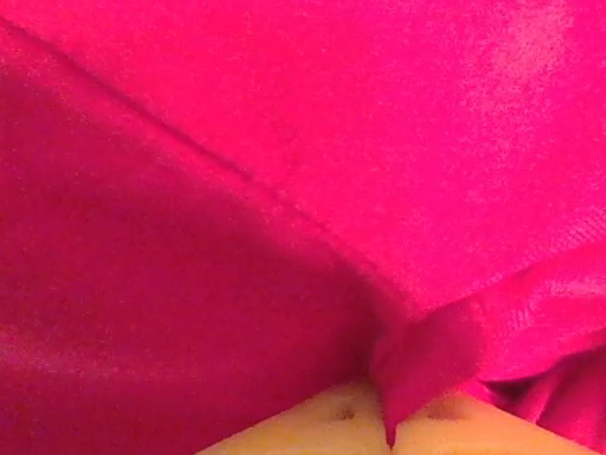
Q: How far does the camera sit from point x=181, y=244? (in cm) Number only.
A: 9.3
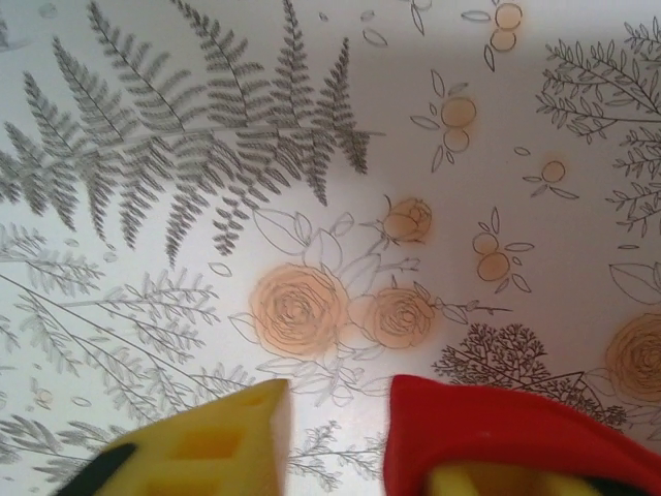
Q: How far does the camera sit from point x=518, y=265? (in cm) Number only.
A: 15.9
